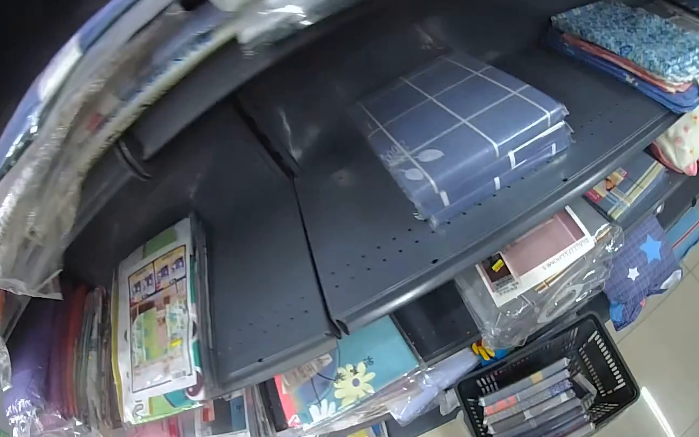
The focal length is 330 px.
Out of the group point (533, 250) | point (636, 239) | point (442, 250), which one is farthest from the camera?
point (636, 239)

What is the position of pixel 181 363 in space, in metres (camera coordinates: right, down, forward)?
(-0.267, 0.222, 0.431)

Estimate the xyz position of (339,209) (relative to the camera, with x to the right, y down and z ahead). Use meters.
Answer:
(-0.016, -0.015, 0.542)

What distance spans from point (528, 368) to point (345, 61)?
3.201ft

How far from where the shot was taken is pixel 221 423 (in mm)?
662

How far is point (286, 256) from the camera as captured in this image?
20.97 inches

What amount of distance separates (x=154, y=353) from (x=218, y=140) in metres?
0.516

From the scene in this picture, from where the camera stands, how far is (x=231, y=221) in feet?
2.157

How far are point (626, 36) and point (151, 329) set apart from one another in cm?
105.7

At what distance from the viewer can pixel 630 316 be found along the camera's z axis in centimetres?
66.1

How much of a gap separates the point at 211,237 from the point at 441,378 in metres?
0.700

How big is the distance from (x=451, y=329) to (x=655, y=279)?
0.645 m

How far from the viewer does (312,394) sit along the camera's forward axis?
1.951 ft

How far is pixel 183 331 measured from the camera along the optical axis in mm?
466

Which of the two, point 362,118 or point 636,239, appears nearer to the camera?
point 362,118

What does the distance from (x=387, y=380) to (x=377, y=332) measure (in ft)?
0.336

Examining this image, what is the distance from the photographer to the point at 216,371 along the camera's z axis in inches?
17.38

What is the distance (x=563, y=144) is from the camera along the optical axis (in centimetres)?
39.3

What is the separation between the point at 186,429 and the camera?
26.63 inches

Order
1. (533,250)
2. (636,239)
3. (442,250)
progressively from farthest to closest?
(636,239)
(533,250)
(442,250)

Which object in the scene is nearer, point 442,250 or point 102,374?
point 442,250

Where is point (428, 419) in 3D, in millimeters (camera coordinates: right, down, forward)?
(279, 762, 1061)
